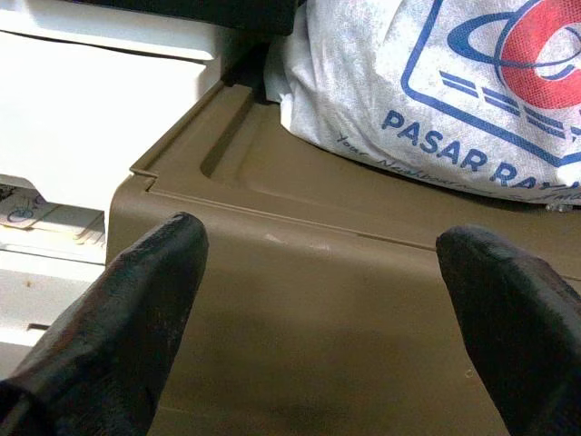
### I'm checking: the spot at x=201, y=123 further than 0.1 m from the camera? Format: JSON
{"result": true}

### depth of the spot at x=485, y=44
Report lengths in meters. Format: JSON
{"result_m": 0.205}

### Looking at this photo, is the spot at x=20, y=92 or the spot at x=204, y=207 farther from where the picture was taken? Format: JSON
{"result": "spot at x=20, y=92"}

